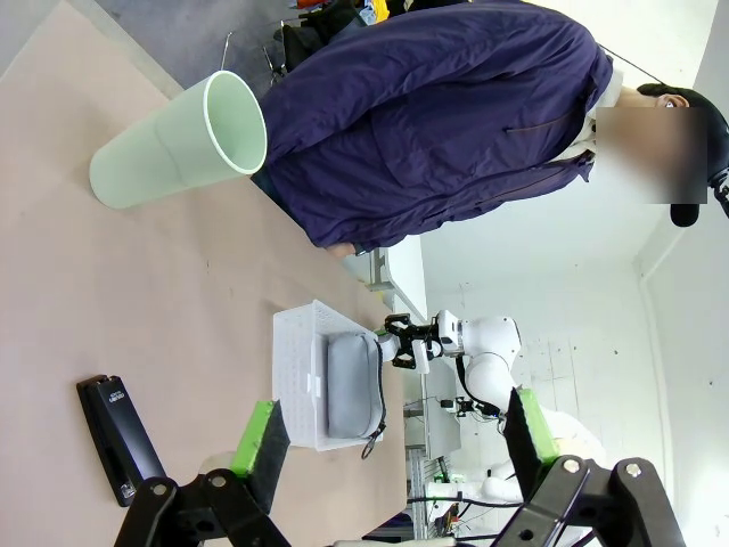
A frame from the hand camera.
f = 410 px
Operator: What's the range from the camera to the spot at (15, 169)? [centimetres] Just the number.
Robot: 24.1
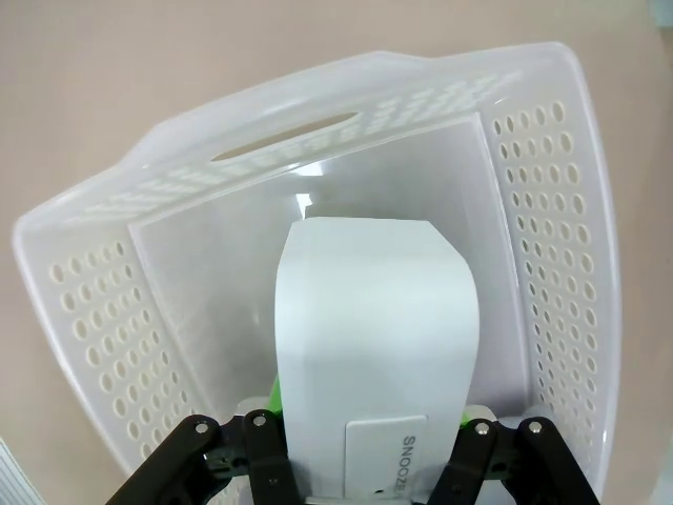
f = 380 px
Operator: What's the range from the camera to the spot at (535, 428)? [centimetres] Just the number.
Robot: 9.1
